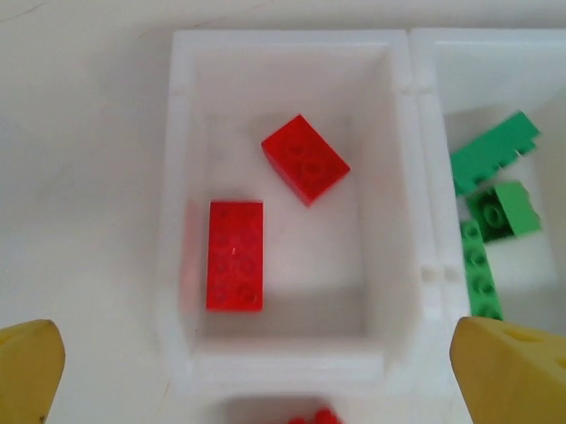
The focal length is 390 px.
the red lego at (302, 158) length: 0.048m.
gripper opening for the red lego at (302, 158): 0.034m.
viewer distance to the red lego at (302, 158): 0.238m.
